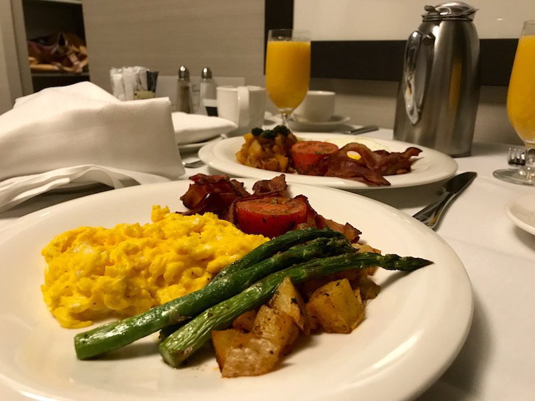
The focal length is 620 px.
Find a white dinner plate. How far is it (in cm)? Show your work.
Position in the image: (417, 176)
Opposite edges: (200, 158), (455, 166)
Span in pixels = √((455 − 200)² + (166 − 158)²) = 255 px
Actual span ≈ 25.8 cm
Distance = focal length × actual span / span in pixels = 620 × 25.8 / 255 = 62.7 cm
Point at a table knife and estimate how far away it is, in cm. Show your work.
Position in the image: (445, 198)
Opposite edges: (422, 222), (471, 171)
Span in pixels = √((471 − 422)² + (222 − 171)²) = 71 px
Actual span ≈ 6.4 cm
Distance = focal length × actual span / span in pixels = 620 × 6.4 / 71 = 55.9 cm
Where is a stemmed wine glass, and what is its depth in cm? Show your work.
Position in the image: (287, 69)
Opposite edges: (285, 125), (289, 29)
Span in pixels = √((289 − 285)² + (125 − 29)²) = 96 px
Actual span ≈ 13.4 cm
Distance = focal length × actual span / span in pixels = 620 × 13.4 / 96 = 86.5 cm
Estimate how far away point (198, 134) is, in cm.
73.2
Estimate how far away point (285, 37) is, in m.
0.867
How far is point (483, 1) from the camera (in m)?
0.851
